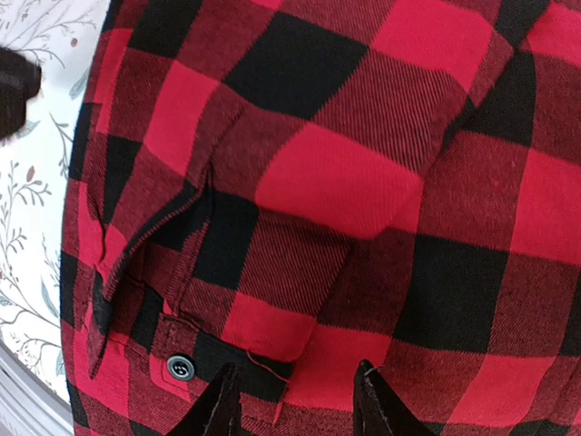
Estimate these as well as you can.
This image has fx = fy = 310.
Question: To centre the black button at (180, 367) by extending the frame, which side should I extend, left or right?
Answer: Left

Question: In a 180-degree rotated copy of this photo, is the gripper to the right of the black button at (180, 367)?
Answer: No

